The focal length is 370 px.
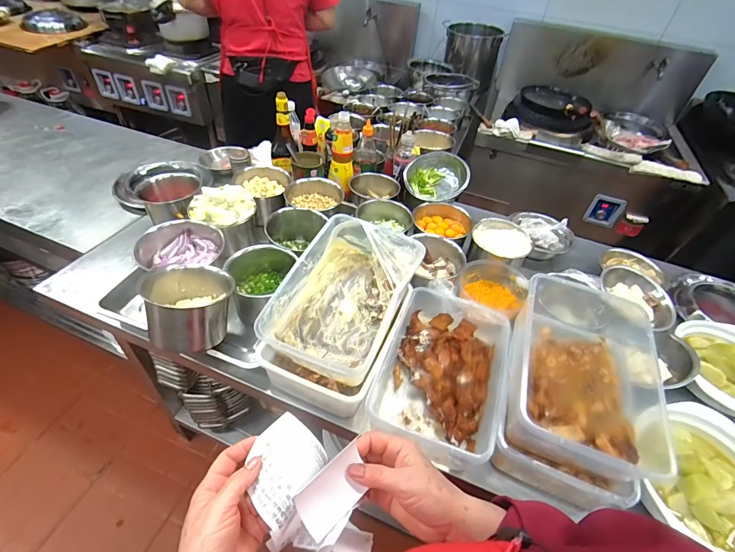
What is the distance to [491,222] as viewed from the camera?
3.222 ft

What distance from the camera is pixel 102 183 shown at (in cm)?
112.6

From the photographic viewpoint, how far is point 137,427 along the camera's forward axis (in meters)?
1.324

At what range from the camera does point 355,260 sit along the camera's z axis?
810mm

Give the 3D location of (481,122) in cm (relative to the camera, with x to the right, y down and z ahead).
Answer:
(53.9, -72.5, 173.9)

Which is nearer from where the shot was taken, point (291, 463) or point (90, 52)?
point (291, 463)

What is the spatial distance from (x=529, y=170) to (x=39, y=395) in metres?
2.255

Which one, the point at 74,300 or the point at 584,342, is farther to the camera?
the point at 74,300

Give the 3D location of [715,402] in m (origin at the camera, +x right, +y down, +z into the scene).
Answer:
(0.655, 0.238, 0.694)

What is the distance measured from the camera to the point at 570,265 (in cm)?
106.1

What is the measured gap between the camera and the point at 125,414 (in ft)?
4.442

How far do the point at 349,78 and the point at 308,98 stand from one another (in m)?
0.429

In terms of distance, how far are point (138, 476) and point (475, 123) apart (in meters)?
1.960

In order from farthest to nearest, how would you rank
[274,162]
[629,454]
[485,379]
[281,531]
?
[274,162], [485,379], [629,454], [281,531]

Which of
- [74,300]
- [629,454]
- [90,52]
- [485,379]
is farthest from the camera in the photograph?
[90,52]

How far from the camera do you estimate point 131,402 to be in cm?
137.7

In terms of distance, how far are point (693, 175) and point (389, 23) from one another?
1.780 meters

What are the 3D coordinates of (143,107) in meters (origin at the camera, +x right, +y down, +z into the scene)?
(-1.332, -1.005, 2.198)

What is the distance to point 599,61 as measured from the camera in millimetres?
2073

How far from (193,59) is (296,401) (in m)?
2.079

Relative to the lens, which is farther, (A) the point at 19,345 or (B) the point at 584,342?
(A) the point at 19,345

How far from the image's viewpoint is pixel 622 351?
699 millimetres

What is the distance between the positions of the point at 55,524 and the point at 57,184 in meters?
1.039
